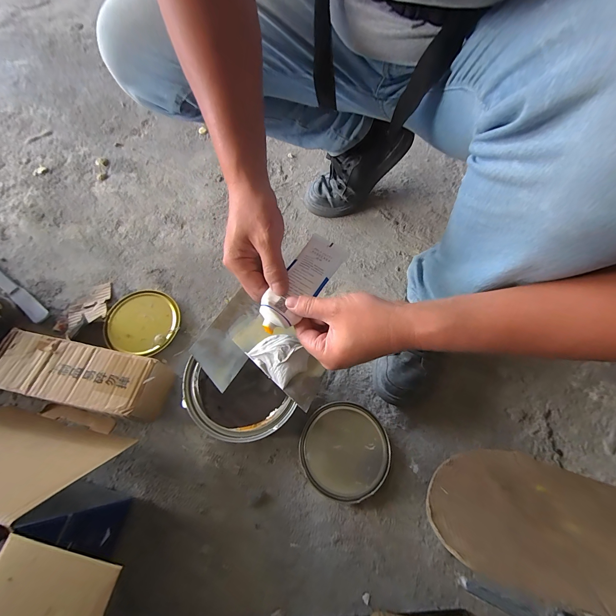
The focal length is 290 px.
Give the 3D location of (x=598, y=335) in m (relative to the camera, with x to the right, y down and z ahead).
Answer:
(0.222, 0.021, 0.219)

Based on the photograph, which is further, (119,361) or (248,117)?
(119,361)

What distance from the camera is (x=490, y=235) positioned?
0.836 ft

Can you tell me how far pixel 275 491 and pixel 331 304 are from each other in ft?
1.214

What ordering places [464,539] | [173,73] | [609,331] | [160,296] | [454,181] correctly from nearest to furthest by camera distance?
[609,331] → [464,539] → [173,73] → [160,296] → [454,181]

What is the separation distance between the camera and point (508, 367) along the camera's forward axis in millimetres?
557

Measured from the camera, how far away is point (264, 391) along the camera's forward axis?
53.6 centimetres

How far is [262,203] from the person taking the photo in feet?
0.975

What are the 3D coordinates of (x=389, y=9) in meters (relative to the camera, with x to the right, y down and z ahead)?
(0.083, -0.304, 0.293)

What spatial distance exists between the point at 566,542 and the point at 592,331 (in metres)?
0.227

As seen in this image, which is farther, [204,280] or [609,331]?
[204,280]

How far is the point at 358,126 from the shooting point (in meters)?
0.547

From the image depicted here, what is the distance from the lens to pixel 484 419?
51.8cm

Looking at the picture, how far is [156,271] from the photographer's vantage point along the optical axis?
638mm

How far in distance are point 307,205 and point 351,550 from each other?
2.200 ft

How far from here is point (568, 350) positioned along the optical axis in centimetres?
23.0

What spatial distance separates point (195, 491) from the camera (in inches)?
18.32

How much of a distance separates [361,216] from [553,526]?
617mm

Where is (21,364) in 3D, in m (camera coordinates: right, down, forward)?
(-0.457, 0.089, 0.457)

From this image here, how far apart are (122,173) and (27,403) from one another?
58.6 centimetres

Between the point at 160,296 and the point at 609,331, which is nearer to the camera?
the point at 609,331

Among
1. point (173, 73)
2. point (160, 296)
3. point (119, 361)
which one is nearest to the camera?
point (173, 73)

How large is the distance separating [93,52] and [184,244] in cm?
92.4
